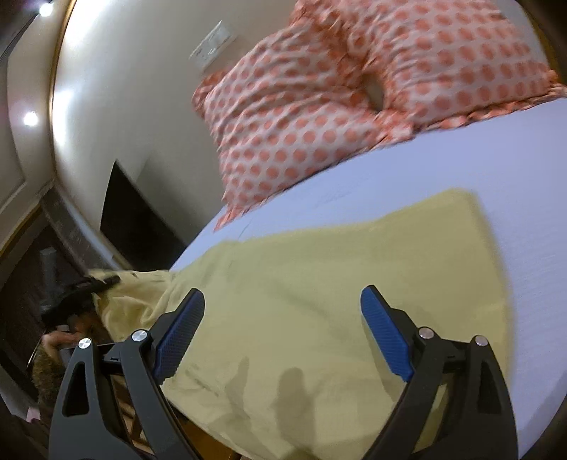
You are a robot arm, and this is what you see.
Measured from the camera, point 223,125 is 536 millimeters away.
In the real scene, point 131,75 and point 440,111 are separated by 1112 millimeters, point to point.
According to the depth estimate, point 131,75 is 610 millimeters from the camera.
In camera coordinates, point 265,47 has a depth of 389 millimeters.
